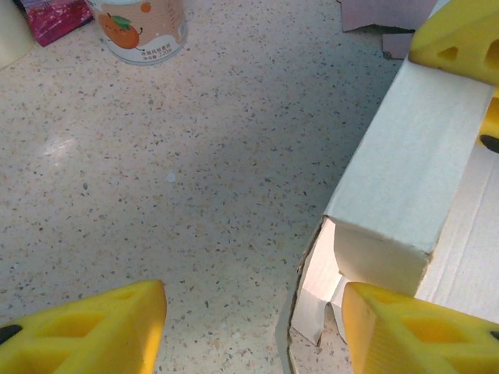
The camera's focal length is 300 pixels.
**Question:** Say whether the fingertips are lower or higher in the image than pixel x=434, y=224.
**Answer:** lower

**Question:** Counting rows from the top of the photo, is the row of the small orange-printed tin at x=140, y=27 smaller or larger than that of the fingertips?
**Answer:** smaller

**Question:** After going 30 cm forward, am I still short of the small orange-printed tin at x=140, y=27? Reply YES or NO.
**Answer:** NO

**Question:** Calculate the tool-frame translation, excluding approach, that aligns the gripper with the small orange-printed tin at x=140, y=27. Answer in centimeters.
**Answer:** left 8.8 cm and up 7.7 cm

